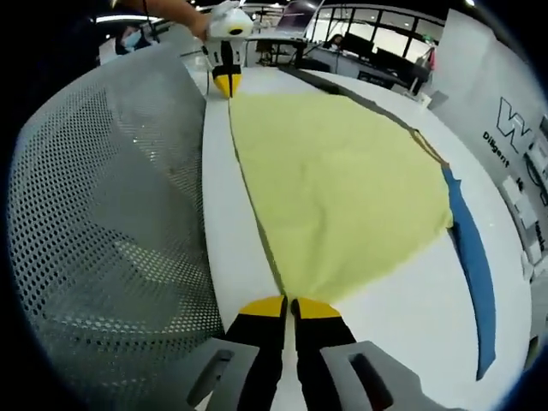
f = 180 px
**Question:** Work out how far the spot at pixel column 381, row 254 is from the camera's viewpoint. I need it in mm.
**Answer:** 145 mm

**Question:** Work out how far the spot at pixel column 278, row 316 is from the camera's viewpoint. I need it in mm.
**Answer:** 85 mm

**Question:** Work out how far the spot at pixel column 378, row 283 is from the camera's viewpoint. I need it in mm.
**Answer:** 132 mm

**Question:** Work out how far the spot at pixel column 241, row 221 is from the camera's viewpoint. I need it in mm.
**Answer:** 148 mm

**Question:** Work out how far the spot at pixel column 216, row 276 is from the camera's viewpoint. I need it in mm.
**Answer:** 120 mm

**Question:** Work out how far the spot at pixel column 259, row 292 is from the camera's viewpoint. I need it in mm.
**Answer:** 119 mm

